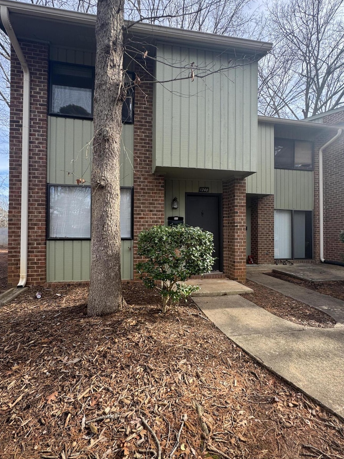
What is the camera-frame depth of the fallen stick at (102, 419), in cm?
171.4
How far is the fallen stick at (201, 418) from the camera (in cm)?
173.4
